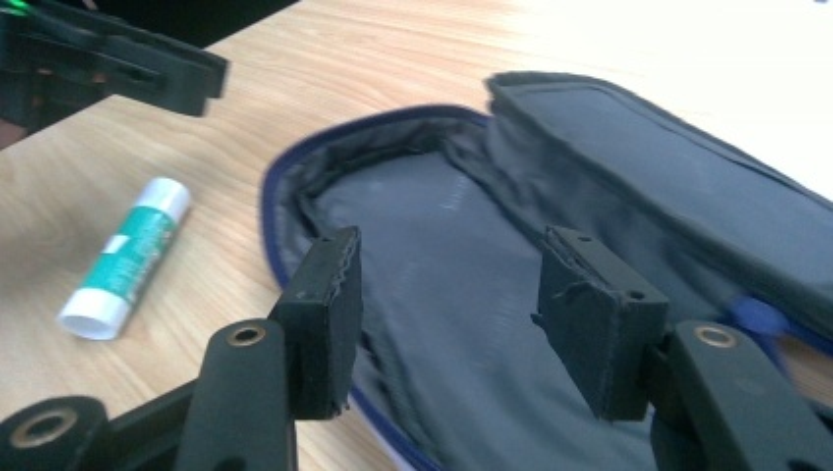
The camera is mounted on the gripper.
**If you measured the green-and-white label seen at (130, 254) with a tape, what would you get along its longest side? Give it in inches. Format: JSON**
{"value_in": 3.9}

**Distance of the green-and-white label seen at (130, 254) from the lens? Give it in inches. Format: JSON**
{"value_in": 8.6}

